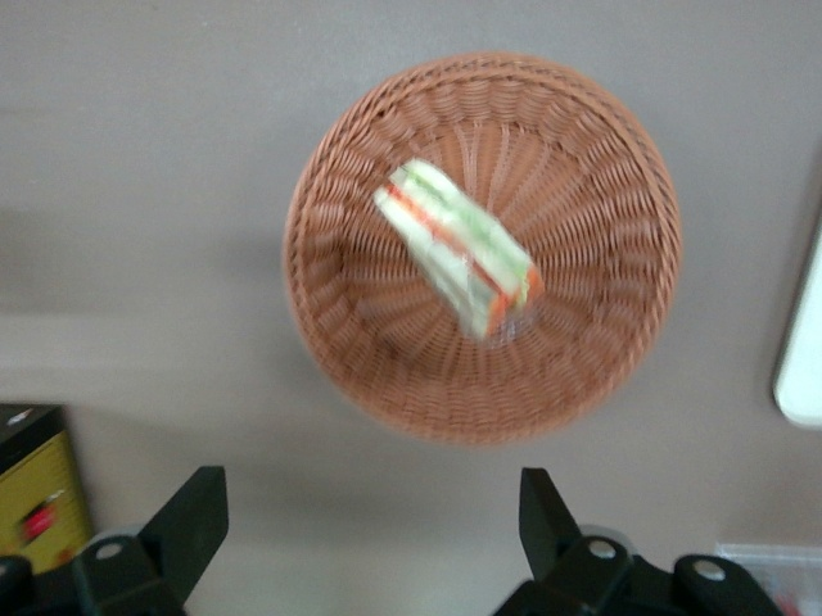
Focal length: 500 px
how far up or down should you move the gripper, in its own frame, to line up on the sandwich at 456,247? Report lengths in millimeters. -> up: 68
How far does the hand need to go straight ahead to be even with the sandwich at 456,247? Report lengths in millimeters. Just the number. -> 173
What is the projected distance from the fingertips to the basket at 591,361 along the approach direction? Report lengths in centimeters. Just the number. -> 24.5
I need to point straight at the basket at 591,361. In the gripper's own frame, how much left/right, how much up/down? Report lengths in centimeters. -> right: 15.9, down: 2.7
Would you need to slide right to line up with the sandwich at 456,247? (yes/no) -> yes
